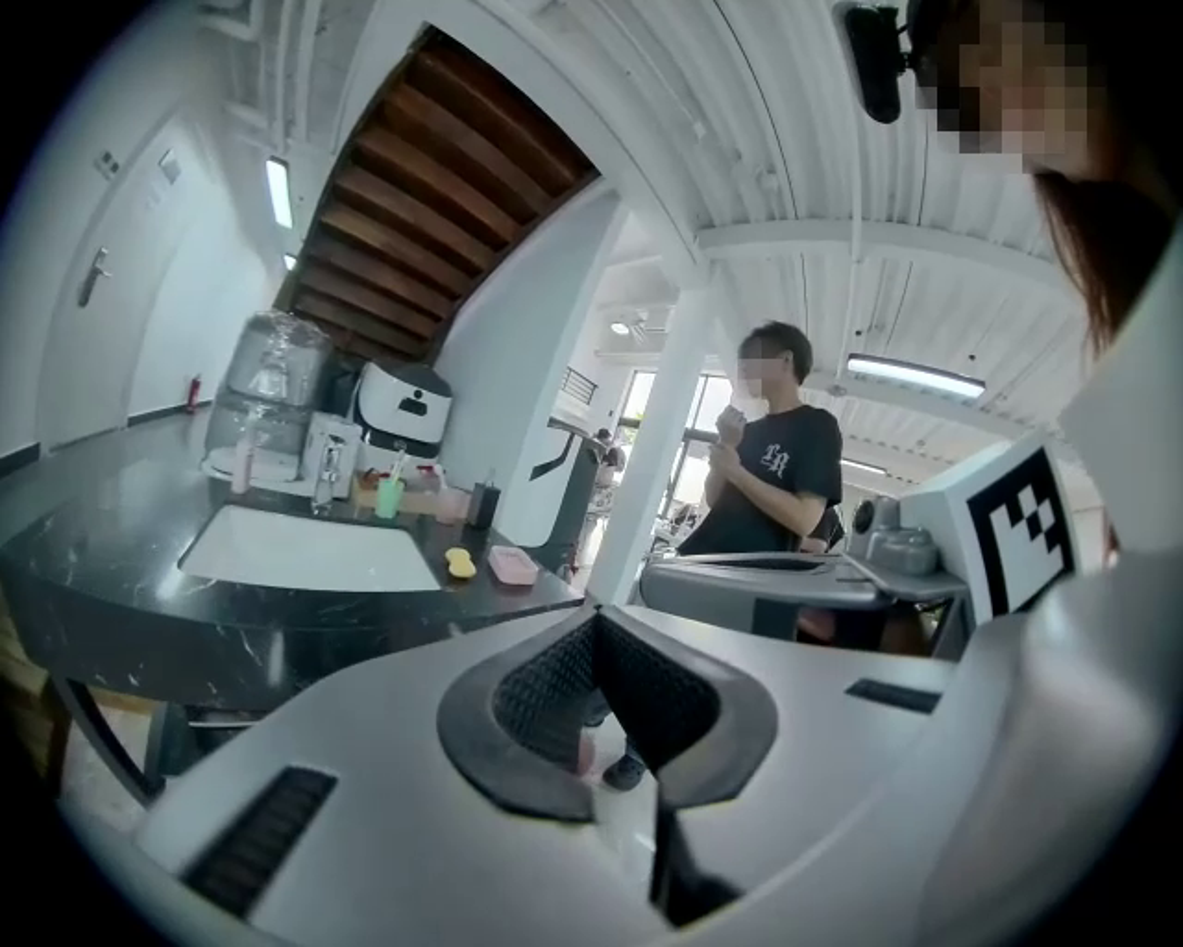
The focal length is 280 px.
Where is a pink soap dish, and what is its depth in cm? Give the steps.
Location: (511, 563)
Edge pixels: (489, 563), (537, 568)
Span in pixels = sqrt((537 - 489)^2 + (568 - 563)^2) = 48 px
Actual span ≈ 10.9 cm
Depth = focal length * actual span / span in pixels = 280 * 10.9 / 48 = 63.6 cm
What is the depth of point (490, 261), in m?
1.648
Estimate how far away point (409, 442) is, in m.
1.432
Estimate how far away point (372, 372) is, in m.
1.278
